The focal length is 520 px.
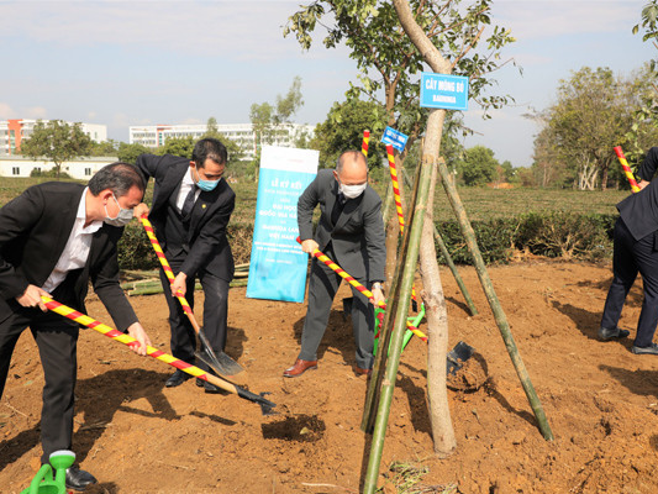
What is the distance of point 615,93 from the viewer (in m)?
34.7

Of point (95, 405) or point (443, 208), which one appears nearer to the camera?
point (95, 405)

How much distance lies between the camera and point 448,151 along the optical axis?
22.6 feet

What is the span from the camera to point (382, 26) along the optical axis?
226 inches

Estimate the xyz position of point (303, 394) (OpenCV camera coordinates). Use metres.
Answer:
(-0.20, 1.15, 4.04)

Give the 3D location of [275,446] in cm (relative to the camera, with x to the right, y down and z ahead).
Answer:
(-34, 126, 328)

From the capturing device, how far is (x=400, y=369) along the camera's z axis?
4.44m

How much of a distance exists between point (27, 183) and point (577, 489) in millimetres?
46287

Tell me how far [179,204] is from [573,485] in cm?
327

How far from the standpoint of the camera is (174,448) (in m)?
3.22

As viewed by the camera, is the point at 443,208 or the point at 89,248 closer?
the point at 89,248

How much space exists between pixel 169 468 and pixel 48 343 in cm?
100

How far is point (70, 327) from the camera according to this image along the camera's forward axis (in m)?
3.05

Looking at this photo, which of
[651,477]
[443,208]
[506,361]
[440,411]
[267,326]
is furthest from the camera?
[443,208]

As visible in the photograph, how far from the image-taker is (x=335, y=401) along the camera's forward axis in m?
3.90

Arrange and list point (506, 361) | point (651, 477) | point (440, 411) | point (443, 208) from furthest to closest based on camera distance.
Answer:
1. point (443, 208)
2. point (506, 361)
3. point (440, 411)
4. point (651, 477)

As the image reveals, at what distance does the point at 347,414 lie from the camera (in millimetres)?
3717

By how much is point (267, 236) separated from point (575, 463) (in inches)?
183

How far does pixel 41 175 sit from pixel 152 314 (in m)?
71.5

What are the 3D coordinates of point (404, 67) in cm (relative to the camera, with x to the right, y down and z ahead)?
(85, -203, 589)

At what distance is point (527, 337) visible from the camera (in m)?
5.73

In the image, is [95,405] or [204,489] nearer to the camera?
[204,489]

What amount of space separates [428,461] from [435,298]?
0.97 m
